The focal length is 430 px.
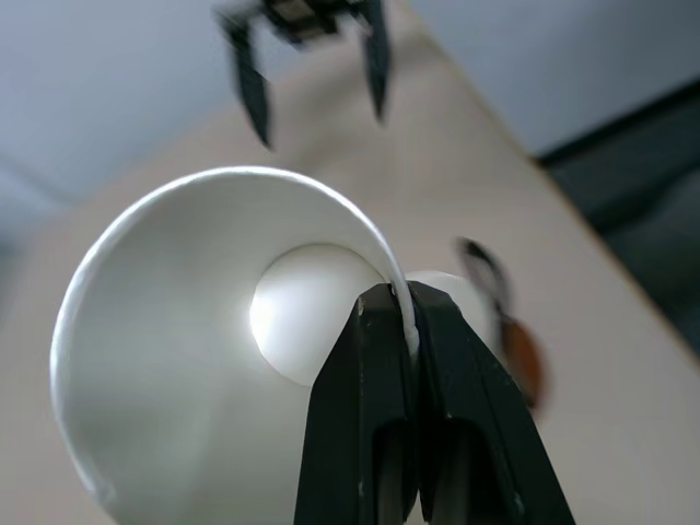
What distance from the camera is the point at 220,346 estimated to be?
132 millimetres

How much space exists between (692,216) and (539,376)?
842 mm

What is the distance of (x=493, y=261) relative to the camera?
1.113 feet

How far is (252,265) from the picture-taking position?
13.6 cm

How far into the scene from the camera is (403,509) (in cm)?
6.4

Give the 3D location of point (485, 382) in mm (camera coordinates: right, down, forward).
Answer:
(20, 17, 64)

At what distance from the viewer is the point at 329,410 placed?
6.2cm

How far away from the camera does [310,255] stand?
14.2 cm

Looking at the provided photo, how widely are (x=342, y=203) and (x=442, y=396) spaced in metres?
0.04

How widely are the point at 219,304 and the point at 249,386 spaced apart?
1.06 inches

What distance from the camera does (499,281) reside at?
1.082ft

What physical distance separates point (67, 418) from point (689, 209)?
1.11 meters

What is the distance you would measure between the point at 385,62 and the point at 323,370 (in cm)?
24.0

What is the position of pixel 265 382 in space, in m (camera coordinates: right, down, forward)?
(-0.027, 0.038, 0.137)

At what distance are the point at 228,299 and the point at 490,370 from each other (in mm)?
92

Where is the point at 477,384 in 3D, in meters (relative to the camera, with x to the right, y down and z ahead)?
(0.019, 0.018, 0.063)

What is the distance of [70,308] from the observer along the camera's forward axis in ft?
0.25

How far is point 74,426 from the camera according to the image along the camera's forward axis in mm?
74
